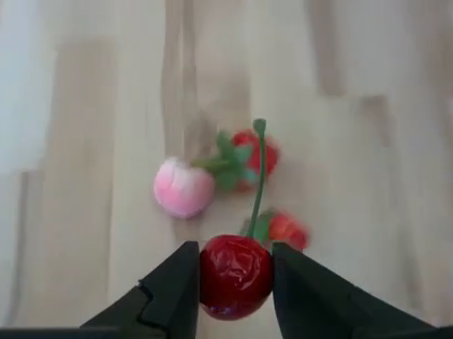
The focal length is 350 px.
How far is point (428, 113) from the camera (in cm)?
22.3
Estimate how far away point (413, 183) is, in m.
0.211
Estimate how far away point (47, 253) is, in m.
0.201
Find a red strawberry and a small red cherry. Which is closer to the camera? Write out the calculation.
Red strawberry: at (244, 138), depth: about 19.2 cm
Small red cherry: at (236, 268), depth: about 9.6 cm
Depths: 9.6 < 19.2
Closer to the camera: small red cherry
